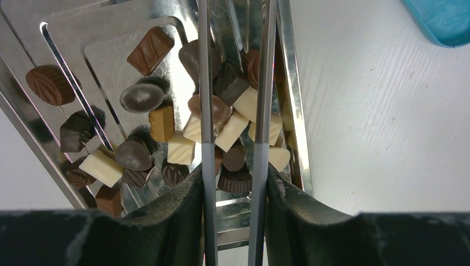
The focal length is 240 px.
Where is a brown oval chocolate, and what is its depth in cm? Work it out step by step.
Location: (46, 80)
Endpoints: (37, 95), (64, 76)
Size in the image = √((64 - 37)² + (95 - 76)²) = 33 px
Physical size ≈ 2.6 cm
Distance from the camera = focal length × physical size / size in the image = 240 × 2.6 / 33 = 18.9 cm
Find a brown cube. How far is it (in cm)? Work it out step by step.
Location: (151, 51)
Endpoints: (136, 69), (164, 33)
Size in the image = √((164 - 136)² + (69 - 33)²) = 46 px
Physical size ≈ 3.6 cm
Distance from the camera = focal length × physical size / size in the image = 240 × 3.6 / 46 = 18.8 cm
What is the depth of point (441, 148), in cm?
25.1
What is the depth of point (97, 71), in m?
0.205
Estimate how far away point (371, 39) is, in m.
0.200
